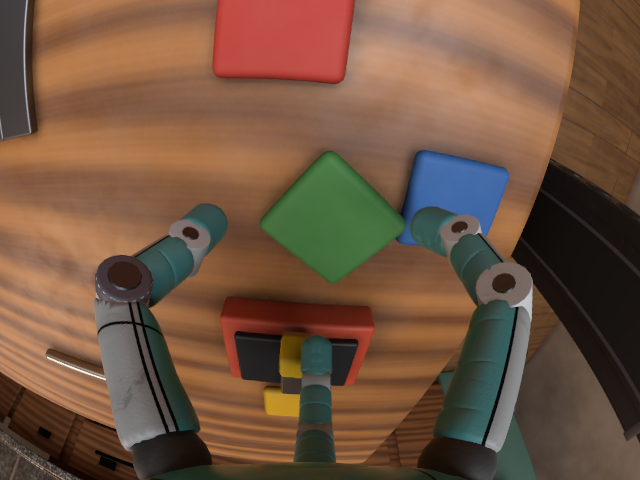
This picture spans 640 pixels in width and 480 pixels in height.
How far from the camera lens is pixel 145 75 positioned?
11.1 centimetres

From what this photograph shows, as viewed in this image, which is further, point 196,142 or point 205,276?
point 205,276

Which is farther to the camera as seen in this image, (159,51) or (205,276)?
(205,276)

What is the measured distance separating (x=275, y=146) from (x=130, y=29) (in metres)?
0.103

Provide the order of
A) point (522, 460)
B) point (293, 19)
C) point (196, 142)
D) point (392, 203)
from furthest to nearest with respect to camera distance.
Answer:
point (522, 460)
point (392, 203)
point (196, 142)
point (293, 19)

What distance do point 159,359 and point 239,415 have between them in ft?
1.047

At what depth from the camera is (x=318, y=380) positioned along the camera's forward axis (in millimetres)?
126

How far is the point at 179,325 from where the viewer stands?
0.678ft

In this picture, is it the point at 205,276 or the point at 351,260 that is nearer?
the point at 351,260

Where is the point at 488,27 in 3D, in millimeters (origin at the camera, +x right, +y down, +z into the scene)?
(84, -106, 100)

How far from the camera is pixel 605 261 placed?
0.274 metres

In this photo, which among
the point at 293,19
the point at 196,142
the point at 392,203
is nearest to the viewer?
the point at 293,19

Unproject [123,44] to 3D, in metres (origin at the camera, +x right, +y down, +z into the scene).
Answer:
(-0.100, -0.100, 0.100)

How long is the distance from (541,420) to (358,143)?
7.658ft

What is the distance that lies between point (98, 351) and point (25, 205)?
17.8 cm

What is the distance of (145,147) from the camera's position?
13.2 cm

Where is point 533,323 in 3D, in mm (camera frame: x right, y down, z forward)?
(1311, 513, 1398)

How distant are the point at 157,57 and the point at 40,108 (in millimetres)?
97

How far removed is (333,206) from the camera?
0.452 ft

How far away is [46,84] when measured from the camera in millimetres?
102

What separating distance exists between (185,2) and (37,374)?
623 mm

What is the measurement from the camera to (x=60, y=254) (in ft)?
0.552

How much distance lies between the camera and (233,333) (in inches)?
6.97
